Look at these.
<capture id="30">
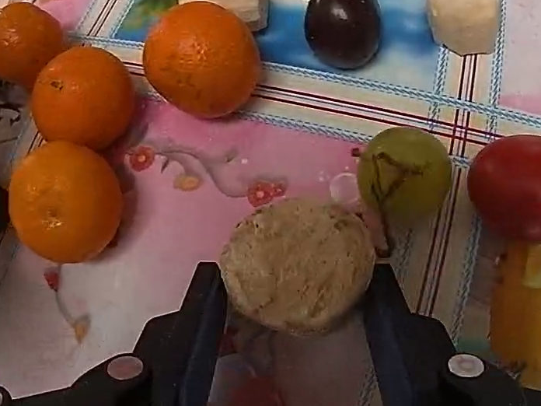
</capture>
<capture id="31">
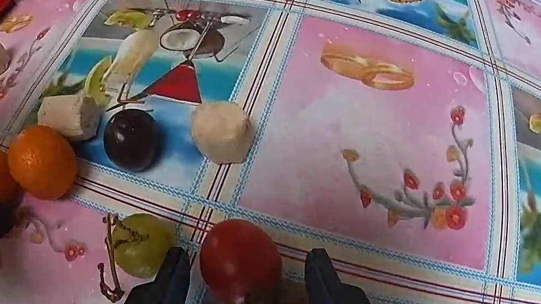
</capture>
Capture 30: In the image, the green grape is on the right.
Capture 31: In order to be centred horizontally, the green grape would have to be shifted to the right.
